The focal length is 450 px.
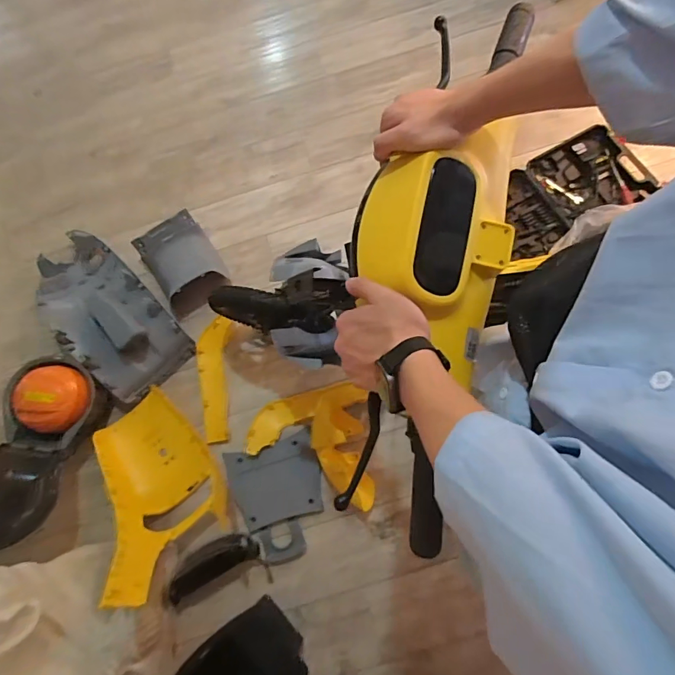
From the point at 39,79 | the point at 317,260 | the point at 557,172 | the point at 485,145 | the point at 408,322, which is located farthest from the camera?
the point at 39,79

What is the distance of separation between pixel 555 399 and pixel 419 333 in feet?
0.458

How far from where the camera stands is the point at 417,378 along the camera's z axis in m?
0.374

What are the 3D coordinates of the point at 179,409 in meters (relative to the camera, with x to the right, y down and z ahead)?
(-0.506, 0.231, 1.428)

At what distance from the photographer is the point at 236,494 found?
53.73 inches

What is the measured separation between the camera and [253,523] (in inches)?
52.59

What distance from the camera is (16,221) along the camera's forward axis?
1559mm

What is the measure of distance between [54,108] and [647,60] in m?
2.094

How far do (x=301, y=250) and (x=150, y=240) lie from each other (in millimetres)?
796

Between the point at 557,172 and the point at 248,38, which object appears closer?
the point at 557,172

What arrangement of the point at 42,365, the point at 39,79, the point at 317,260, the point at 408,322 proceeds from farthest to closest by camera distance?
the point at 39,79 → the point at 42,365 → the point at 317,260 → the point at 408,322

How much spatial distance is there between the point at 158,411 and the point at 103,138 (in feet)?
3.702

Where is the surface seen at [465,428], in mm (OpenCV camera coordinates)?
(88, 62, 306)

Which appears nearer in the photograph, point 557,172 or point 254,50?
point 557,172

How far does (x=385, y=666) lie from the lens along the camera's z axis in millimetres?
1243

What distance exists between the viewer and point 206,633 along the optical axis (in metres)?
1.315

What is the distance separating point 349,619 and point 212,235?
1319 mm

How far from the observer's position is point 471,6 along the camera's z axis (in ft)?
6.433

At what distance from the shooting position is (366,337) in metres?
0.441

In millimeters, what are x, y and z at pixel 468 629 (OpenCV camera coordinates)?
(355, 794, 1210)

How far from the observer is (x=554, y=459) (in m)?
0.263

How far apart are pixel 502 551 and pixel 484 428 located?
8.3 centimetres

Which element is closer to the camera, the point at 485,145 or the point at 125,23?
the point at 485,145
